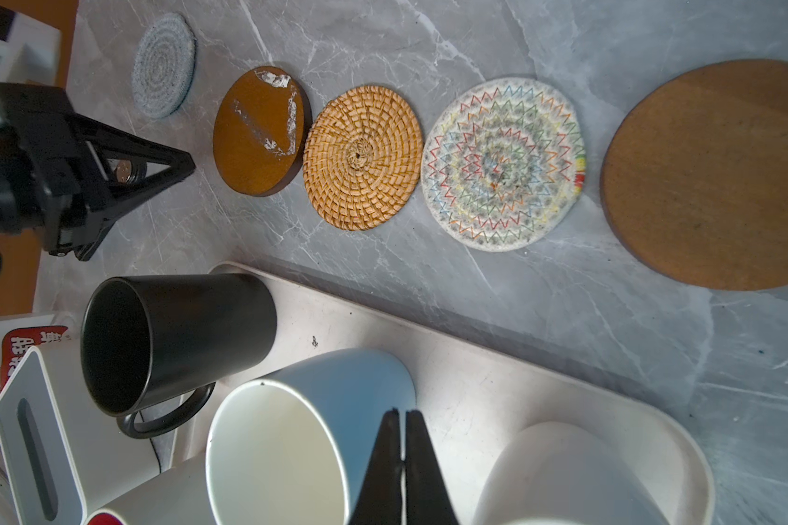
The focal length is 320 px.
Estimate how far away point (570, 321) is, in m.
0.192
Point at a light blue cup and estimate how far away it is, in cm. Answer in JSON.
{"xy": [295, 424], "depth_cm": 19.3}
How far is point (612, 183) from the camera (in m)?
0.178
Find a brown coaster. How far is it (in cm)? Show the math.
Position in the image: (736, 172)
Endpoints: (735, 61), (735, 289)
Size in the image = 289 − 61 = 228 px
Actual size ≈ 10.8 cm
Depth = focal length × actual size ÷ size in the image = 320 × 10.8 ÷ 228 = 15.2 cm
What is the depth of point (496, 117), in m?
0.209
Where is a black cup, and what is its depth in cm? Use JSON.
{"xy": [173, 332], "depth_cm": 20.0}
